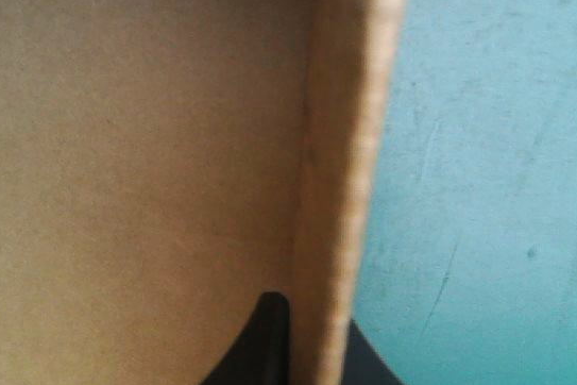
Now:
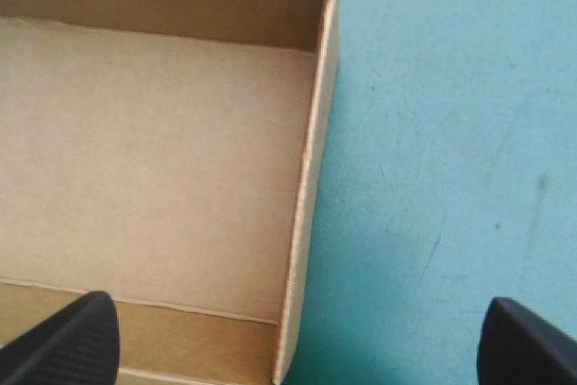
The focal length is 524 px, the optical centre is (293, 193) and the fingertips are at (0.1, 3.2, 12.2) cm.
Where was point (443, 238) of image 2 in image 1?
[454, 274]
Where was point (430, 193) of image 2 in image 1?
[437, 207]
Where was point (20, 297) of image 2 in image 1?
out of view
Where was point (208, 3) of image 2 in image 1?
out of view
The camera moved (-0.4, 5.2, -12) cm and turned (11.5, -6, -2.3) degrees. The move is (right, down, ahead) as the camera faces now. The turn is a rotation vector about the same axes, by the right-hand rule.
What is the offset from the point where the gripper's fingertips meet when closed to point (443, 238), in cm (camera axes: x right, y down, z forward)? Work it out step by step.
Same point in image 1: (454, 274)
Lens distortion: small
With the camera's turn undone = (454, 274) rotated by (-11.5, 6, 2.3) degrees = (522, 401)
Parallax in y = 401 − 238 = 163 px
Pixels from centre = 401 − 193 = 208 px
Depth = (focal length × move down − pixels from centre × move ahead) / parallax = (524 × 5.2 − 208 × (-12)) / 163 = (2724.8 − (-2496)) / 163 = 5220.8 / 163 = 32.0 cm
Right of the camera = (x − centre x) × depth / focal length = (443 − 293) × 32.0 / 524 = 9.2 cm
Down from the camera = (y − centre y) × depth / focal length = (238 − 193) × 32.0 / 524 = 2.7 cm
From the fingertips = (right, down, depth) − fingertips = (9.2, 2.7, 32.0) − (0.1, 3.2, 12.2) = (9.1, -0.5, 19.8) cm
Would closing now pinch that exact spot? no
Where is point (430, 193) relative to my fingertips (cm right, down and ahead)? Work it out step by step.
Same point in image 1: (437, 207)
Lens distortion: small
With the camera's turn undone = (437, 207) rotated by (-11.5, 6, 2.3) degrees = (500, 324)
Parallax in y = 324 − 193 = 131 px
Pixels from centre = 324 − 193 = 131 px
Depth = (focal length × move down − pixels from centre × move ahead) / parallax = (524 × 5.2 − 131 × (-12)) / 131 = (2724.8 − (-1572)) / 131 = 4296.8 / 131 = 32.8 cm
Right of the camera = (x − centre x) × depth / focal length = (430 − 293) × 32.8 / 524 = 8.6 cm
Down from the camera = (y − centre y) × depth / focal length = (193 − 193) × 32.8 / 524 = 0.0 cm
From the fingertips = (right, down, depth) − fingertips = (8.6, 0.0, 32.8) − (0.1, 3.2, 12.2) = (8.5, -3.2, 20.6) cm
Would closing now pinch that exact spot? no
